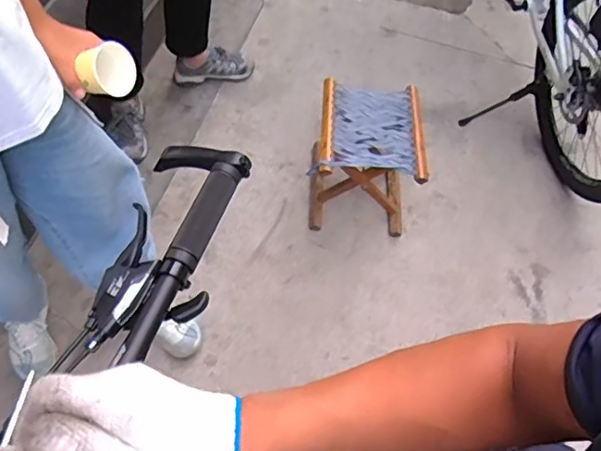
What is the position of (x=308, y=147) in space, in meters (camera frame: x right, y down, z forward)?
(0.024, -0.242, 1.745)

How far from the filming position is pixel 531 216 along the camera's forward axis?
1671mm

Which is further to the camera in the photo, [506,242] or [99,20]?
[506,242]

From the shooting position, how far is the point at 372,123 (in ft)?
4.772

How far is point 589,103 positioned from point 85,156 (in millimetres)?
1318

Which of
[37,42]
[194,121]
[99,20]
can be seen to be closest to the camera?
[37,42]

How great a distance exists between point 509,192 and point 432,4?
0.928 meters

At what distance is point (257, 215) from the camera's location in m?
1.624

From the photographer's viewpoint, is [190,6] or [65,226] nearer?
[65,226]

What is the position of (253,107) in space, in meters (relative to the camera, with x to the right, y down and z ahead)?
(-0.151, -0.382, 1.827)

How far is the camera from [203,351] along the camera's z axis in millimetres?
1383

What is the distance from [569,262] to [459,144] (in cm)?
47.9

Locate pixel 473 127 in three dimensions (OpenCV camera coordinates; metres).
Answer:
(0.555, -0.312, 1.808)

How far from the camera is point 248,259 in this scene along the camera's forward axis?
156.6 cm

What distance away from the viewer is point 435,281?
153.6 cm

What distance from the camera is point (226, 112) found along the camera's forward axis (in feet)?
5.893

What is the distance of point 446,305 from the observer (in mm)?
1492

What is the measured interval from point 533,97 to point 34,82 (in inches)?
57.39

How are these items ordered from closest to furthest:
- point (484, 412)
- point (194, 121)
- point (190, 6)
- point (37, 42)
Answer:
point (484, 412)
point (37, 42)
point (190, 6)
point (194, 121)

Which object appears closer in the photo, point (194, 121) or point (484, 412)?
point (484, 412)

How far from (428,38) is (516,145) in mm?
576

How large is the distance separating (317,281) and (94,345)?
1.054 metres

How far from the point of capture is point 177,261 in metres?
0.539
